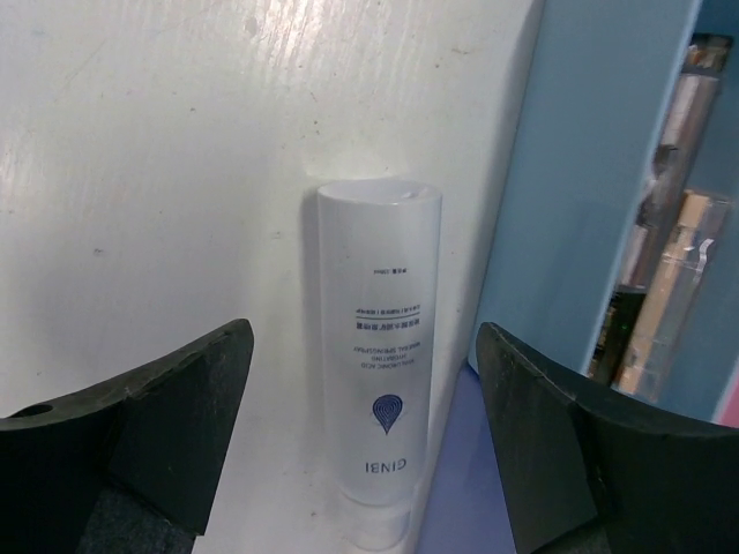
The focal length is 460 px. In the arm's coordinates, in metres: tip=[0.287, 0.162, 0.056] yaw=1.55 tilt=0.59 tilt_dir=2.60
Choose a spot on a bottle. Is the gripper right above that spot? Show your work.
Bottle: at (378, 224)
Spot straight below the gripper: (358, 326)
Gap right in the image ≈ 0.006 m
Gap up in the image ≈ 0.035 m
Image right, in the arm's axes = (cos(yaw), sin(yaw)) = (cos(1.55), sin(1.55)) = (0.021, 1.000)
Image up, in the arm's axes = (-sin(yaw), cos(yaw)) = (-1.000, 0.021)
Move = gap right * image right + gap up * image up = 0.006 * (0.021, 1.000) + 0.035 * (-1.000, 0.021) = (-0.035, 0.007) m
Goal = tip + move = (0.287, 0.162) + (-0.035, 0.007) = (0.252, 0.169) m
Length of the move = sqrt((-0.035)^2 + 0.007^2) = 0.036 m
Lined up (within 0.02 m)? 0.036 >= 0.02, so no
